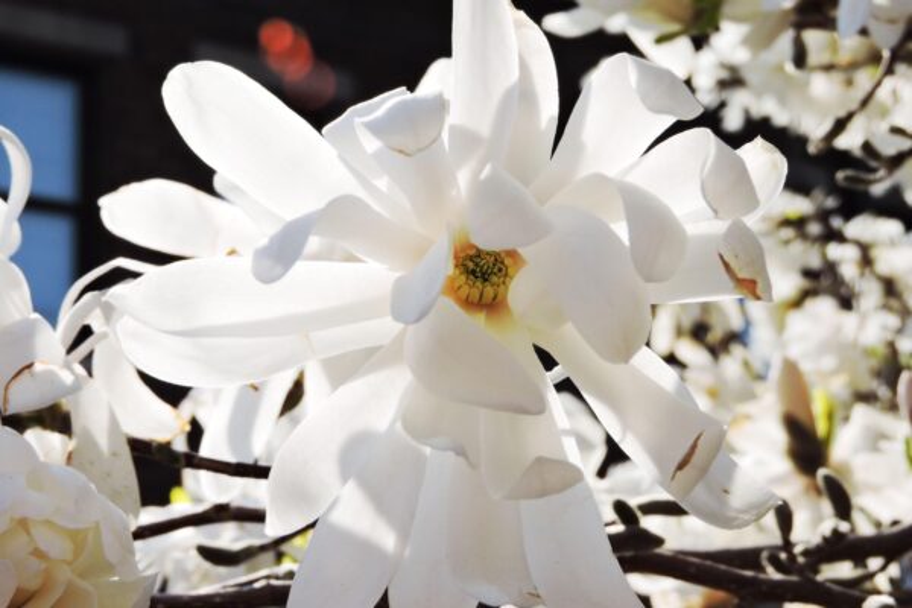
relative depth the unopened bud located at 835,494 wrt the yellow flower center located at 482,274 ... 12.3 cm
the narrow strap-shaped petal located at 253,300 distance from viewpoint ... 35.5 cm
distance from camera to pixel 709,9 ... 60.0 cm
